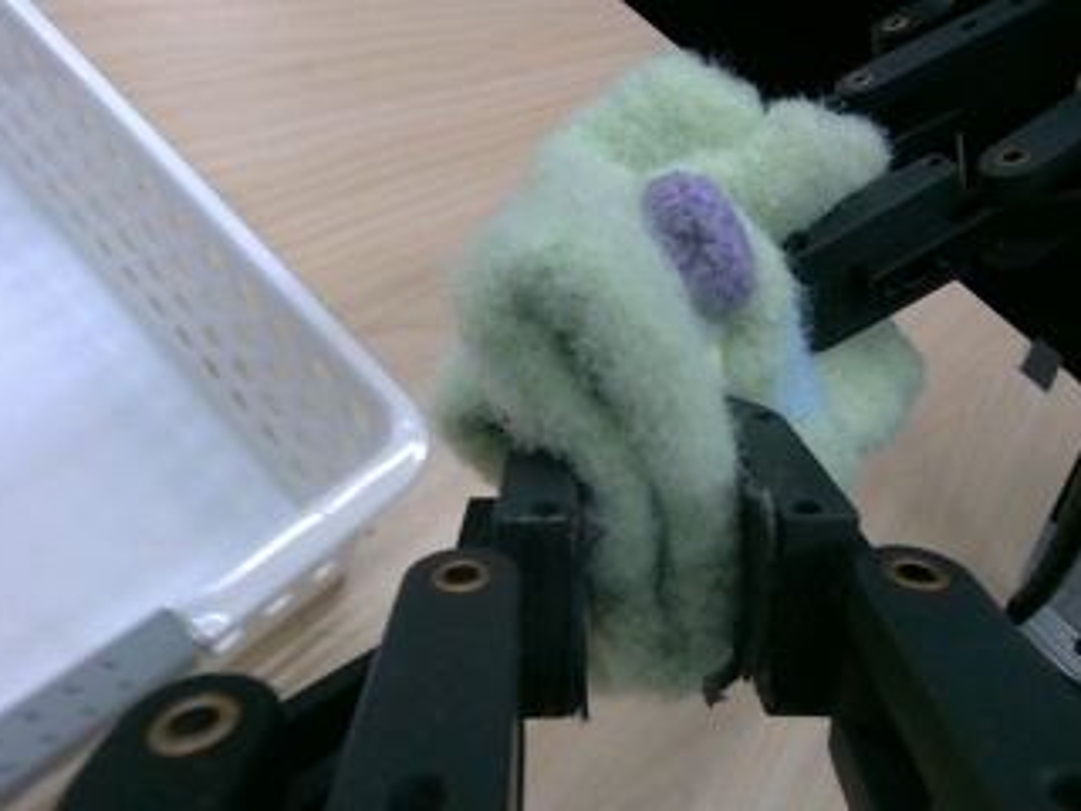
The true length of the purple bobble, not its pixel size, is 2 cm.
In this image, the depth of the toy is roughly 7 cm.
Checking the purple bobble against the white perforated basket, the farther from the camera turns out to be the white perforated basket.
